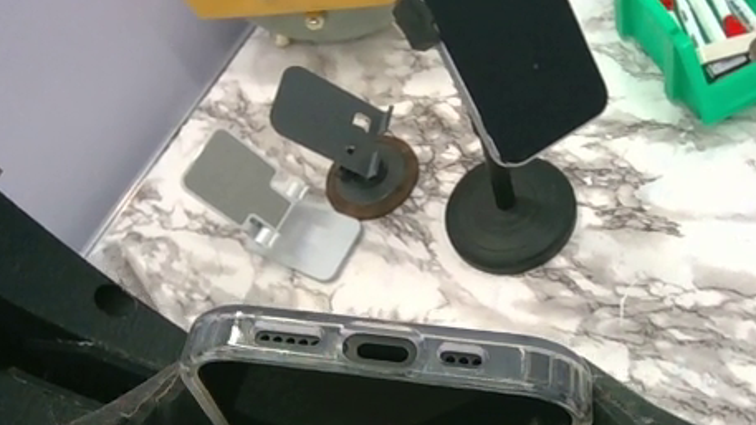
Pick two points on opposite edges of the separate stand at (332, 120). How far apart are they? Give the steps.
Physical size: about 15.3 cm
Edge pixels: (291, 66), (397, 206)
Size in the image = sqrt((397 - 291)^2 + (206 - 66)^2) = 176 px
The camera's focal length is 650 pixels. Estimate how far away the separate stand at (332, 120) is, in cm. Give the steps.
Depth = focal length * physical size / size in the image = 650 * 15.3 / 176 = 56.5 cm
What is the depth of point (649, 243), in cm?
51.2
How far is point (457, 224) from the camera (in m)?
0.556
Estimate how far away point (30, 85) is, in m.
0.649
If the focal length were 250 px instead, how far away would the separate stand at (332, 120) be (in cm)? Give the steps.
Depth = focal length * physical size / size in the image = 250 * 15.3 / 176 = 21.7 cm
